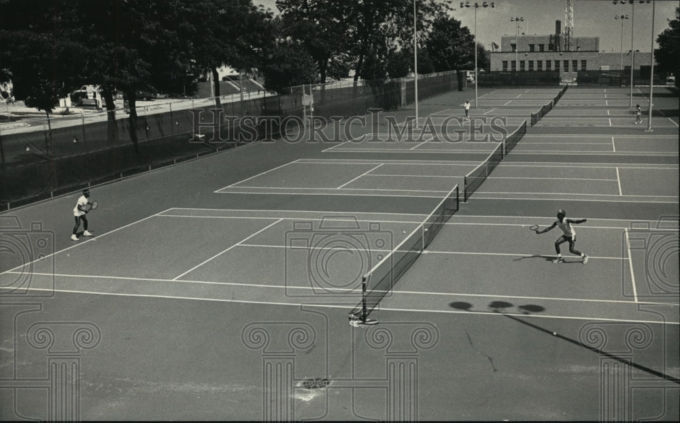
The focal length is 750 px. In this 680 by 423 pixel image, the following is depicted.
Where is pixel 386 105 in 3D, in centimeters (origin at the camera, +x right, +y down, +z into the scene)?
(482, -1091, 7781)

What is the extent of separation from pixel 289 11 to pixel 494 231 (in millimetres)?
55024

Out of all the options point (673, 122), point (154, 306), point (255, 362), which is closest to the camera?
point (255, 362)

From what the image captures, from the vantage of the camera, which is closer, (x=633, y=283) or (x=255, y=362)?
(x=255, y=362)

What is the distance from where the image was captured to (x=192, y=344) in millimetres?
15758

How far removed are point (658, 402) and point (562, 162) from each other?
99.1 feet

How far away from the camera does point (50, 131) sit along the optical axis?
34.1 meters

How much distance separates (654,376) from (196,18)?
3936cm

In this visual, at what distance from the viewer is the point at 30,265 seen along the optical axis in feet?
74.3

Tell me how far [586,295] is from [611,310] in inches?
47.0

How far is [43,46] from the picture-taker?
36375 mm

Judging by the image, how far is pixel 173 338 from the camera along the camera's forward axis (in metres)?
16.2

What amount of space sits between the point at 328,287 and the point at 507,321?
16.6 feet

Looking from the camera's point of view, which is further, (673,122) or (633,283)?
(673,122)

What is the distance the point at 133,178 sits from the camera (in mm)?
38031

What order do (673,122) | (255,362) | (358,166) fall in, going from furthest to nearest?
(673,122) > (358,166) > (255,362)

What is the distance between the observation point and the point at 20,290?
795 inches

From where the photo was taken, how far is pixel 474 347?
15.1 meters

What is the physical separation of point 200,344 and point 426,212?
49.1ft

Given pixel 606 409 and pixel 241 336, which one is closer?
pixel 606 409

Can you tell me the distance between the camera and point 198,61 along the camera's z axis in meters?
50.4

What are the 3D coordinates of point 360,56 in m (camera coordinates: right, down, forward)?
(2.18, -16.22, 79.00)

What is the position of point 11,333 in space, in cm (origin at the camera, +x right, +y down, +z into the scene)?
(-738, 274, 1691)
